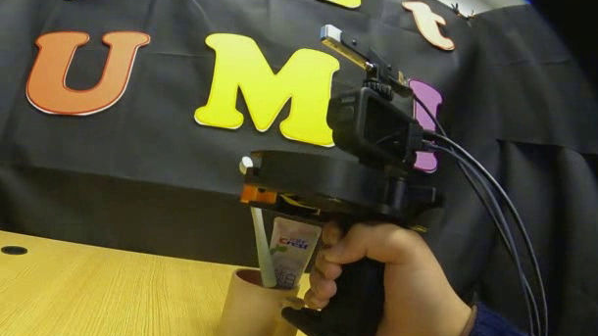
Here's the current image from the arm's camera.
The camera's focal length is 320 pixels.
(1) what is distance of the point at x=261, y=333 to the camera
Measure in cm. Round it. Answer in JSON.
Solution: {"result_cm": 25}
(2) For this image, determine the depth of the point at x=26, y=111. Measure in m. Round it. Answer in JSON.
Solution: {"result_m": 0.51}
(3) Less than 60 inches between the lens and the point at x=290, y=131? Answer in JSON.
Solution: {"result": true}
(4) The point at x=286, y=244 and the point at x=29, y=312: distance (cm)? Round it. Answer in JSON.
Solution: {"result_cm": 28}
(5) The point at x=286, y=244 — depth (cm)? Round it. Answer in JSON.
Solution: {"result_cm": 28}
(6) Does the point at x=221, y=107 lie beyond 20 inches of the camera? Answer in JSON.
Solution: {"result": true}
